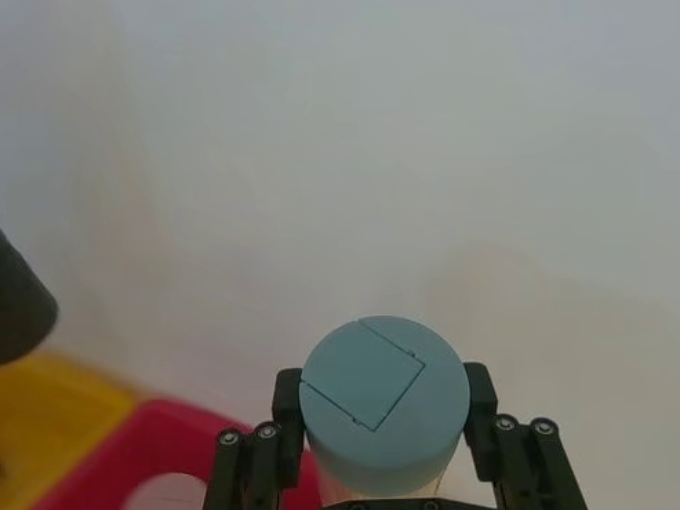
**Question:** From the camera's viewpoint, is the surface at x=381, y=181 closer in than the surface at x=522, y=476?
**Answer:** nope

**Question:** What is the depth value of the surface at x=271, y=339 (centimetres)? Number only.
**Answer:** 35.5

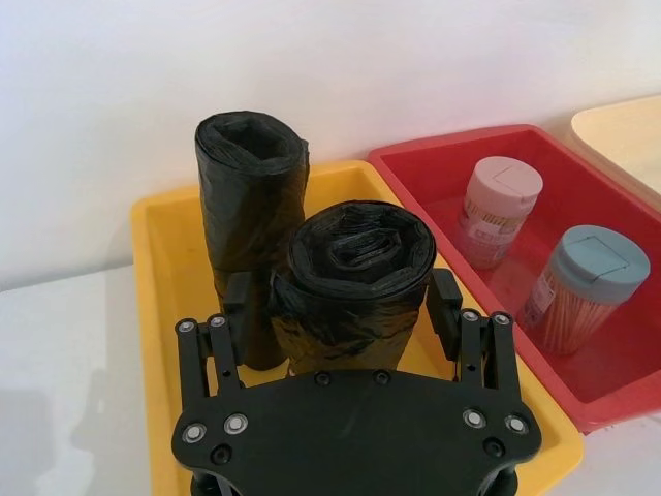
**Question:** From the camera's viewpoint, is the surface at x=271, y=440 closer in than the surface at x=80, y=262?
**Answer:** yep

**Question:** What is the depth value of the surface at x=471, y=278 (centimetres)? Number only.
**Answer:** 25.3

